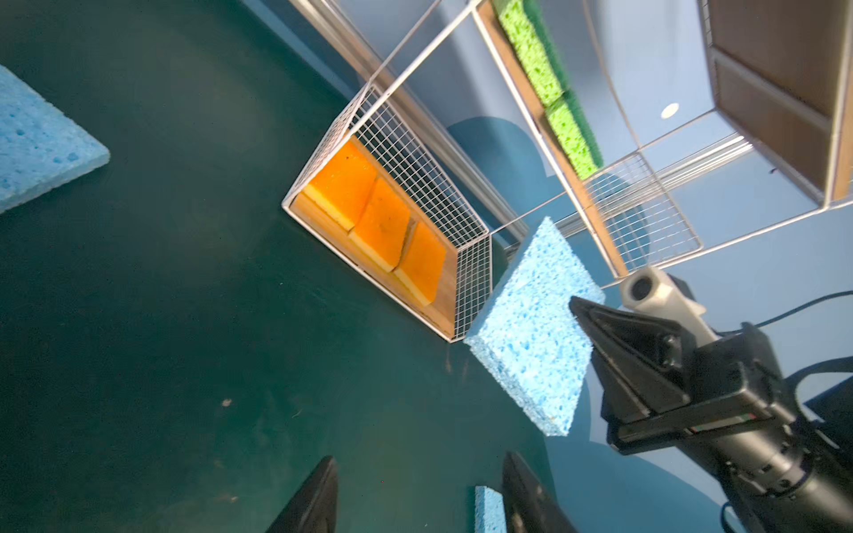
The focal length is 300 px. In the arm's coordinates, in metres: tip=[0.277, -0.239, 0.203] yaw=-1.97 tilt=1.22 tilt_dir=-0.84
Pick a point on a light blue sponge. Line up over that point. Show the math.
Light blue sponge: at (528, 341)
Going straight down, the gripper lands at: (207, 464)
Offset right in the image ≈ 0.077 m
Offset up in the image ≈ 0.053 m
Image right, in the arm's axes = (cos(yaw), sin(yaw)) = (cos(-1.97), sin(-1.97)) = (-0.389, -0.921)
Image up, in the arm's axes = (-sin(yaw), cos(yaw)) = (0.921, -0.389)
Move = offset right × image right + offset up × image up = 0.077 × (-0.389, -0.921) + 0.053 × (0.921, -0.389) = (0.019, -0.092) m
New position = tip + move = (0.277, -0.239) + (0.019, -0.092) = (0.296, -0.331) m
Distance to move = √(0.019² + (-0.092)²) = 0.094 m
Lined up to begin with (within 0.02 m)? 0.094 ≥ 0.02, so no
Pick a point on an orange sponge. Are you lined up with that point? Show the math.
Orange sponge: at (339, 187)
Going straight down, the gripper lands at: (207, 464)
Offset right in the image ≈ 0.037 m
Offset up in the image ≈ 0.253 m
Image right, in the arm's axes = (cos(yaw), sin(yaw)) = (cos(-1.97), sin(-1.97)) = (-0.389, -0.921)
Image up, in the arm's axes = (-sin(yaw), cos(yaw)) = (0.921, -0.389)
Move = offset right × image right + offset up × image up = 0.037 × (-0.389, -0.921) + 0.253 × (0.921, -0.389) = (0.219, -0.132) m
New position = tip + move = (0.277, -0.239) + (0.219, -0.132) = (0.496, -0.371) m
Distance to move = √(0.219² + (-0.132)²) = 0.256 m
Lined up (within 0.02 m)? 0.256 ≥ 0.02, so no
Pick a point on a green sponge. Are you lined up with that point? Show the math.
Green sponge: at (570, 125)
Going straight down, the gripper lands at: (207, 464)
Offset right in the image ≈ 0.094 m
Offset up in the image ≈ 0.206 m
Image right, in the arm's axes = (cos(yaw), sin(yaw)) = (cos(-1.97), sin(-1.97)) = (-0.389, -0.921)
Image up, in the arm's axes = (-sin(yaw), cos(yaw)) = (0.921, -0.389)
Move = offset right × image right + offset up × image up = 0.094 × (-0.389, -0.921) + 0.206 × (0.921, -0.389) = (0.153, -0.167) m
New position = tip + move = (0.277, -0.239) + (0.153, -0.167) = (0.430, -0.406) m
Distance to move = √(0.153² + (-0.167)²) = 0.226 m
Lined up (within 0.02 m)? 0.226 ≥ 0.02, so no
